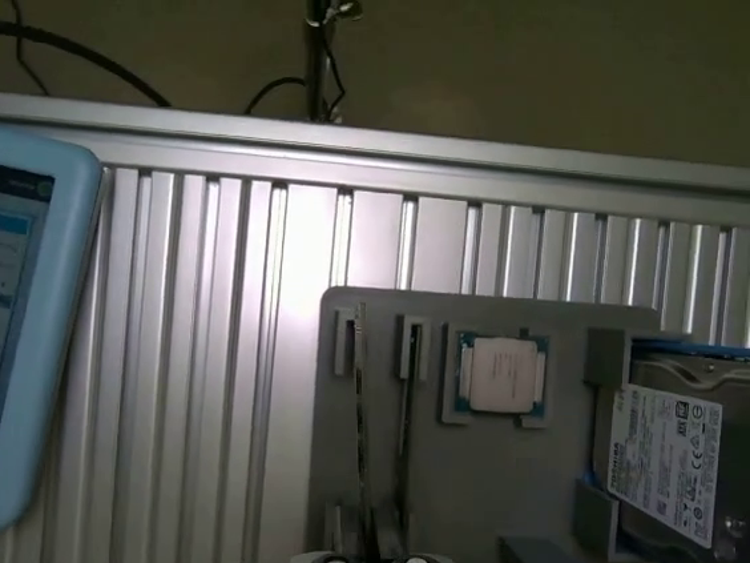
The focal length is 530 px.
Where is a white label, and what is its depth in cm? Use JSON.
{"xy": [665, 433], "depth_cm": 25.1}
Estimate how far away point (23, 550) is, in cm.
31.0
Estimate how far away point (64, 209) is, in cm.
27.5
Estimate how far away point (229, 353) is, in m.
0.314
